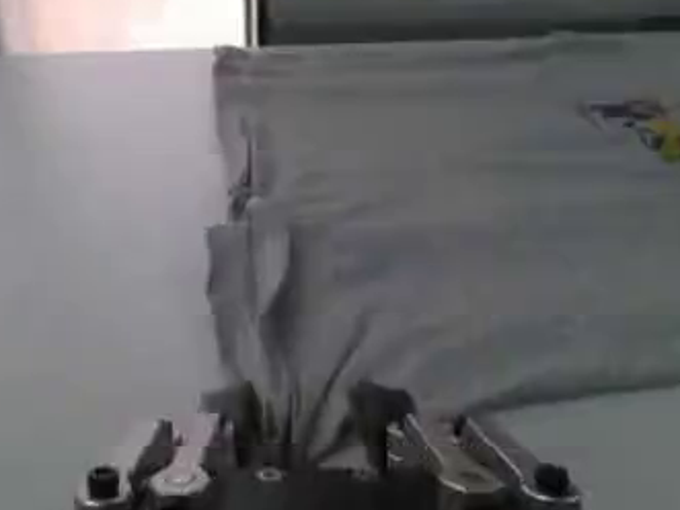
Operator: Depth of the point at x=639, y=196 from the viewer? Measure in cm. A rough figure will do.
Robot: Close to 38 cm.
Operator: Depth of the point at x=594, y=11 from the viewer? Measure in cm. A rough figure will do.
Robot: I'd say 122 cm.
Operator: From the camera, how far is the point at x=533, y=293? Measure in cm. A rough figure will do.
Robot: Roughly 29 cm from the viewpoint.
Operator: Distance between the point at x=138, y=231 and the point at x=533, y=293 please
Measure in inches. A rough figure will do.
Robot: Close to 7 in.
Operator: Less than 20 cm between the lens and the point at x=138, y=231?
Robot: nope
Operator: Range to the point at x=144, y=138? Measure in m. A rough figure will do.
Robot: I'd estimate 0.44 m.
